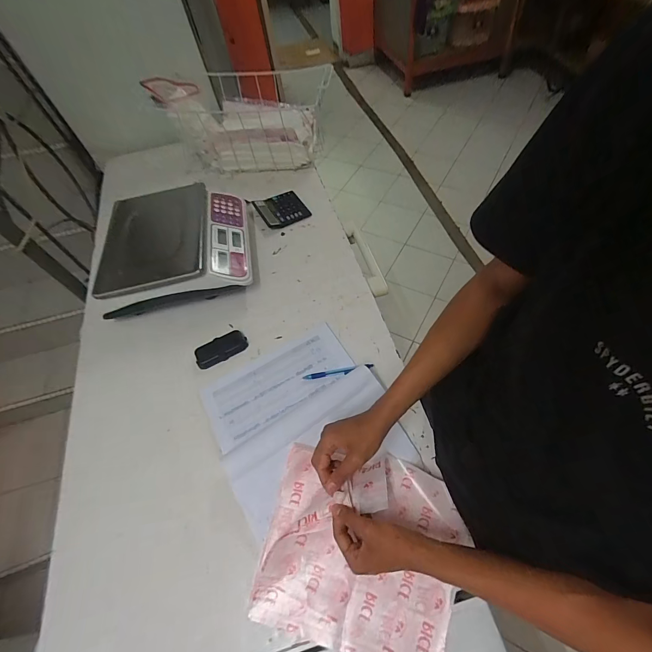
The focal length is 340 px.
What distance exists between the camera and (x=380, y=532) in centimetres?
44.0

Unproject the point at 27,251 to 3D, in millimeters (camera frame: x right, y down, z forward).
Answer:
(-789, -195, 978)

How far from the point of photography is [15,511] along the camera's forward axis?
4.605 ft

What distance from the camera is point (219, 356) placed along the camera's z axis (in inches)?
29.08

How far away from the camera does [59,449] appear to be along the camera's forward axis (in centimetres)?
151.2

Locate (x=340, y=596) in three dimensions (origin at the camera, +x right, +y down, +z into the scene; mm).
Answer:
(22, 395, 488)

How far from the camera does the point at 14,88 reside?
119.5 centimetres

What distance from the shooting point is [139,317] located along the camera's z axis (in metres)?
0.83

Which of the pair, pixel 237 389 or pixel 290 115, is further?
pixel 290 115

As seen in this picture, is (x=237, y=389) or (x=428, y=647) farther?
(x=237, y=389)

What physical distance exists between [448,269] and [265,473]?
1.58 metres

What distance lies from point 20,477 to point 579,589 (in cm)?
191.3

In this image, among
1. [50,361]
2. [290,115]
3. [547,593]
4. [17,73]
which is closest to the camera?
[547,593]

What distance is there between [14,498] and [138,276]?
4.416 feet

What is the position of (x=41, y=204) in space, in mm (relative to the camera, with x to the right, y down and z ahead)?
(-974, -416, 1268)

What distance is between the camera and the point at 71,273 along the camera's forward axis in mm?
1093

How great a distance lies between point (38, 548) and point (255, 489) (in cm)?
135.5

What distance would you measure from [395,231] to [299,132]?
109.5 cm

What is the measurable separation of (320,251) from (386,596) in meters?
0.72

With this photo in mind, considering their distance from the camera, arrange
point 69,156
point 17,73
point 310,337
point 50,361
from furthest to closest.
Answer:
point 50,361
point 69,156
point 17,73
point 310,337

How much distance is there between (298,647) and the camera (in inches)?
18.38

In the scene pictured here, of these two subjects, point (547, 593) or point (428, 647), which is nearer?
point (547, 593)

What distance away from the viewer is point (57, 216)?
132.1 cm
